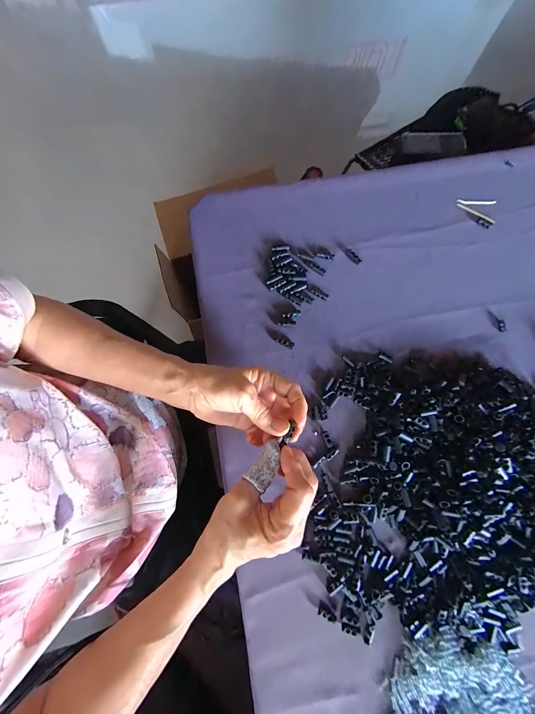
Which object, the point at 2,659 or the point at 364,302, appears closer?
the point at 2,659

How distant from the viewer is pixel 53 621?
209mm

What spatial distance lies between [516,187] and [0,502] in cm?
69.1

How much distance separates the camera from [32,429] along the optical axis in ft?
0.686

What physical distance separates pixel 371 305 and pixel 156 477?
350 mm

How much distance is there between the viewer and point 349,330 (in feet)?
1.164

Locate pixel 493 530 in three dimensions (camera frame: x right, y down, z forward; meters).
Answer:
(0.245, 0.189, 0.295)

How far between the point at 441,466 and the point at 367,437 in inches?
3.21

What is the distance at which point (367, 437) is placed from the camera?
1.048 ft

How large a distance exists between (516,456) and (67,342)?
481 millimetres

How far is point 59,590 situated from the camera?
0.727 ft

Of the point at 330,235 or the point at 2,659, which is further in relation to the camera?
the point at 330,235

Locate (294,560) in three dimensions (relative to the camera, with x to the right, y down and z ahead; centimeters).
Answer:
(3.1, 23.0, 30.7)

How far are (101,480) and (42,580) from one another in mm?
81

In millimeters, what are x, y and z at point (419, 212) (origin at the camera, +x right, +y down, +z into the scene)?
(220, -210, 393)

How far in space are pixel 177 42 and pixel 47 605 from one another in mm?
2684

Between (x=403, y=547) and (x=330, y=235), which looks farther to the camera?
(x=330, y=235)

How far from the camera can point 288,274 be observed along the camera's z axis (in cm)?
36.5

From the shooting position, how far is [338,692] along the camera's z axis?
0.280m

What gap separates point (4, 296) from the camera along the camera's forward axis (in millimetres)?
237

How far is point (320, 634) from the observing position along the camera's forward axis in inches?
11.47
